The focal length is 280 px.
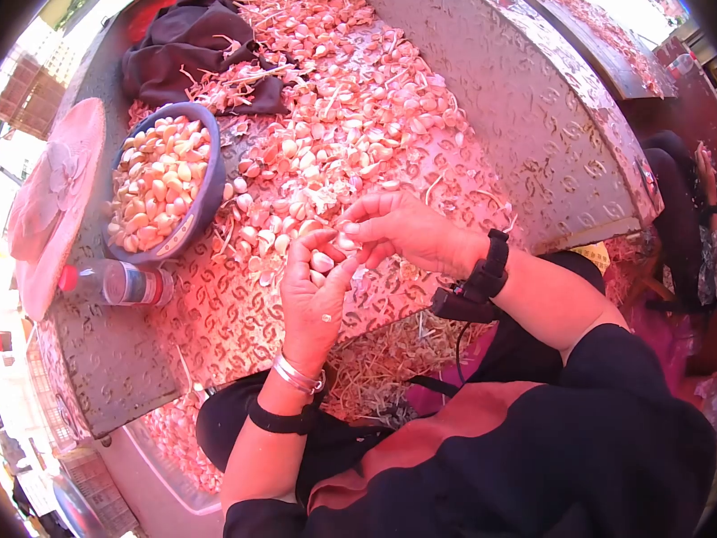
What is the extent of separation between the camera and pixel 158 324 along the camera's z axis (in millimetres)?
400

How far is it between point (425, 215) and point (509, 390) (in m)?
0.196

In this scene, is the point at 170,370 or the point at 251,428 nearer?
the point at 251,428

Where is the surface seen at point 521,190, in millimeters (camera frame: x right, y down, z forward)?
(243, -119, 350)

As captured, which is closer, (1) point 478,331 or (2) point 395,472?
(2) point 395,472

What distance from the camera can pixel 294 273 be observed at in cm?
24.7

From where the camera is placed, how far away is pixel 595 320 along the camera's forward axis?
0.200 meters

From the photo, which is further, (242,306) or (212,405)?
(242,306)

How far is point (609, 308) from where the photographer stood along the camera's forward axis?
194 mm

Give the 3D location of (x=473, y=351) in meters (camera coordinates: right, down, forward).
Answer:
(0.300, 0.212, 0.652)

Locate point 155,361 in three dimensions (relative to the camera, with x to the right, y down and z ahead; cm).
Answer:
(-36.0, 16.0, 37.1)

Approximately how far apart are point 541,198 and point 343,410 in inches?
27.60

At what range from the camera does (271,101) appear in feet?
1.289

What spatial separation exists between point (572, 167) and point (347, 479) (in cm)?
46.6

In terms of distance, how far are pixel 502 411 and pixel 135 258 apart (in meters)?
0.511

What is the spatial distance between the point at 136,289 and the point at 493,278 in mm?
457

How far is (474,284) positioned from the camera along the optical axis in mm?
255

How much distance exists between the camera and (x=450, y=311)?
280 mm

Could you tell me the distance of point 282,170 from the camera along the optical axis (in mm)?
404

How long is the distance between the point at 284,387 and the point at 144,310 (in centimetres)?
35.9

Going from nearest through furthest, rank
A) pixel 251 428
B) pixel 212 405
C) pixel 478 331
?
pixel 251 428 < pixel 212 405 < pixel 478 331

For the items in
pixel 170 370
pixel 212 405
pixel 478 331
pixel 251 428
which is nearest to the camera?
pixel 251 428

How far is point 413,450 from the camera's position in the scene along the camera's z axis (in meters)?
0.271
